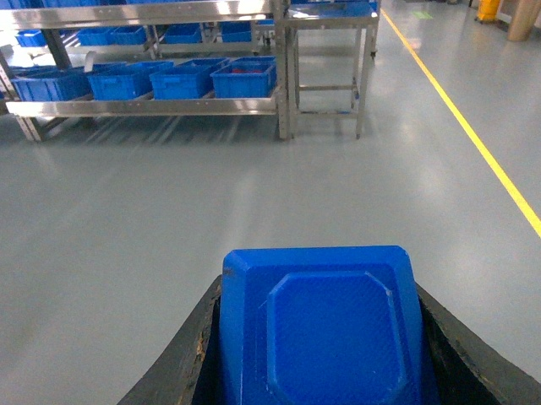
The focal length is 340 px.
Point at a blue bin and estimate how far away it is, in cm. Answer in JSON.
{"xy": [252, 82], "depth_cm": 209.6}
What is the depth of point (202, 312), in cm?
7.1
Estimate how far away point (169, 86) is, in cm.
219.9
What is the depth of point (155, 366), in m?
0.061
